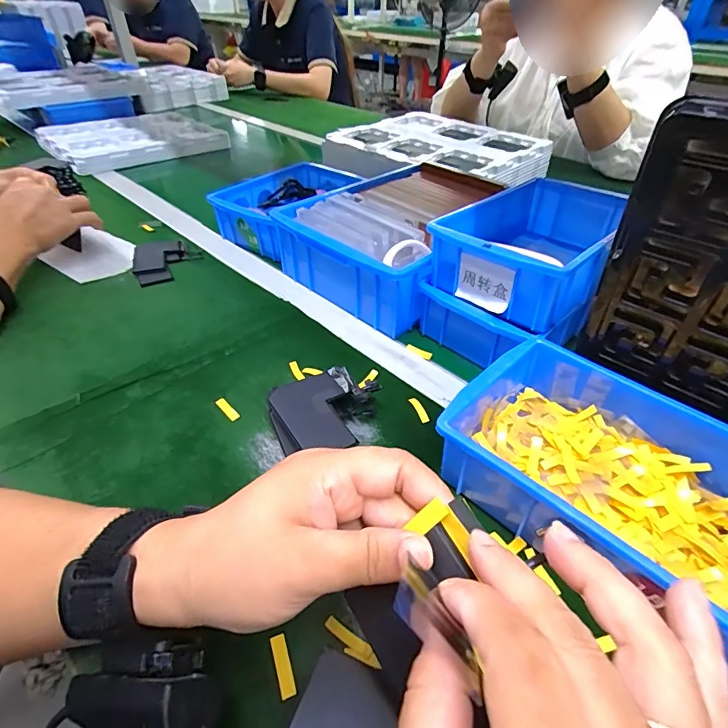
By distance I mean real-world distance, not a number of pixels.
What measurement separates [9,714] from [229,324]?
2.939ft

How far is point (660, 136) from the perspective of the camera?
21.6cm

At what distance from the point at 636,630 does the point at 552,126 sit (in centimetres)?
106.3

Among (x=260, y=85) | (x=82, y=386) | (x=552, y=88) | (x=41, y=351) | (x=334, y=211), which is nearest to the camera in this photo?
(x=82, y=386)

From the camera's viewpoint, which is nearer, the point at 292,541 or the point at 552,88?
the point at 292,541

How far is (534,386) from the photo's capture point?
0.366 meters

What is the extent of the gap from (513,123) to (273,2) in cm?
117.8

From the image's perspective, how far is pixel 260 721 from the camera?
0.214m

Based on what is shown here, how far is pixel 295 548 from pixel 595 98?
2.999 ft

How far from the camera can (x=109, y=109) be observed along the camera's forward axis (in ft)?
3.583

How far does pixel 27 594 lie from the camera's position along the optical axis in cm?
18.9

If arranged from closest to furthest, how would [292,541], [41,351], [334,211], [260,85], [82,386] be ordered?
[292,541] < [82,386] < [41,351] < [334,211] < [260,85]

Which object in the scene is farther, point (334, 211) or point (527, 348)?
point (334, 211)

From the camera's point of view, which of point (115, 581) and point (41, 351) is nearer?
point (115, 581)

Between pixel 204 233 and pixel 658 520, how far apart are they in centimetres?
63.8

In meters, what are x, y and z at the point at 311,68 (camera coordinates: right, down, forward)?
(-0.174, -0.977, 1.429)

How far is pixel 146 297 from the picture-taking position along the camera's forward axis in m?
0.511

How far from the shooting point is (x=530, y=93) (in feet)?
3.203

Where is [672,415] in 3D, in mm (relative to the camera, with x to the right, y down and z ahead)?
(211, 35, 296)

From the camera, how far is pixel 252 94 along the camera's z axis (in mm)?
1459

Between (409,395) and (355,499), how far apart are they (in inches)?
8.65

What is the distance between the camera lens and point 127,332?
452mm

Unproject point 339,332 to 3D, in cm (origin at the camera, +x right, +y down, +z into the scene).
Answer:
(-2.6, -3.3, 45.4)
